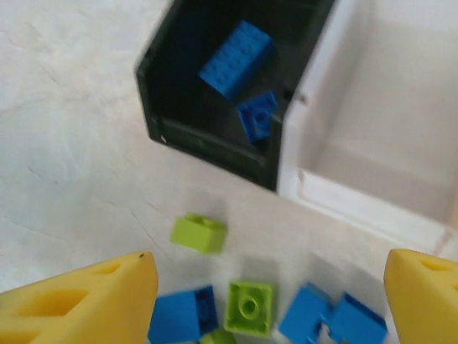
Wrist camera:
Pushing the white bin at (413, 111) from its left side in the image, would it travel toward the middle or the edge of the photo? The edge
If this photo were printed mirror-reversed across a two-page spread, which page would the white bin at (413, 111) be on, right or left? Left
